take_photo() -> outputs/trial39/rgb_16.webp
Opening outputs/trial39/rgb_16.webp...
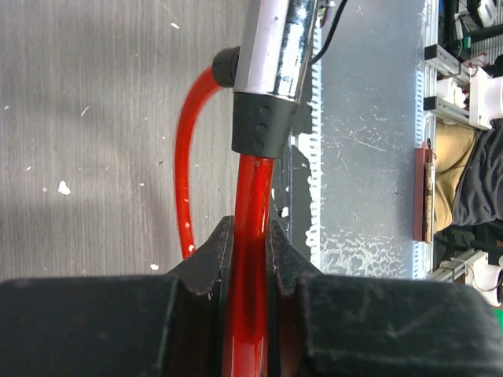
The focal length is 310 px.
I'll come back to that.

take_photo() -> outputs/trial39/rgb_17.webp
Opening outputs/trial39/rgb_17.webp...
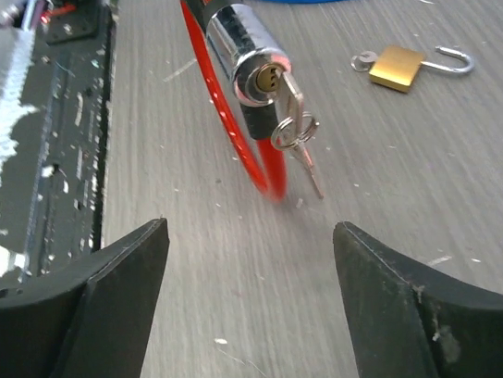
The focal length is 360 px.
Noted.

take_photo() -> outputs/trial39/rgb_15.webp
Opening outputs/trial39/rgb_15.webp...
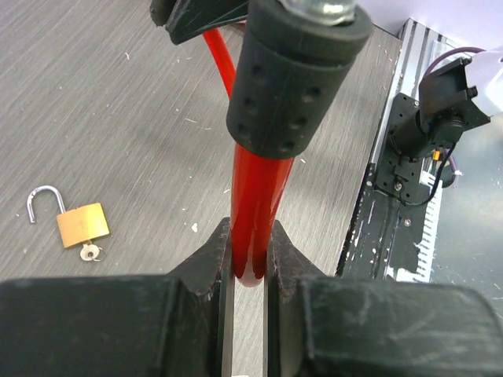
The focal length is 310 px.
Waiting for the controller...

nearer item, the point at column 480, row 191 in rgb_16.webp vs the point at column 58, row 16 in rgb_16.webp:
The point at column 58, row 16 in rgb_16.webp
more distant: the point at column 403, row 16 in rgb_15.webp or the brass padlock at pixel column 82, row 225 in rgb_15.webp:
The point at column 403, row 16 in rgb_15.webp
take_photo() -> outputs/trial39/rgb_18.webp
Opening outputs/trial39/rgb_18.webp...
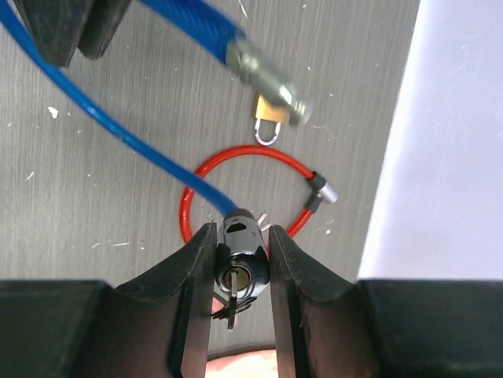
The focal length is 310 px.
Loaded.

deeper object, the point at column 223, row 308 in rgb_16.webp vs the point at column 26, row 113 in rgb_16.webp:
The point at column 26, row 113 in rgb_16.webp
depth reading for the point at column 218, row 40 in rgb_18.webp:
4 inches
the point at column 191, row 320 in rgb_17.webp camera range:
11 inches
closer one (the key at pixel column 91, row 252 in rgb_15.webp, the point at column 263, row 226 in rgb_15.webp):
The point at column 263, row 226 in rgb_15.webp
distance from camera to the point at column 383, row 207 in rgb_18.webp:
23 inches
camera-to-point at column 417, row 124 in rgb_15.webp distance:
17 inches
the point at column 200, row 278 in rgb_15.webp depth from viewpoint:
3 inches
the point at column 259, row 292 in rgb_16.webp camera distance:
5 inches
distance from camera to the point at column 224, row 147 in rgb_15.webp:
17 inches
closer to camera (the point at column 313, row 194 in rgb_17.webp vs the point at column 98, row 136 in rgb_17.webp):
The point at column 313, row 194 in rgb_17.webp
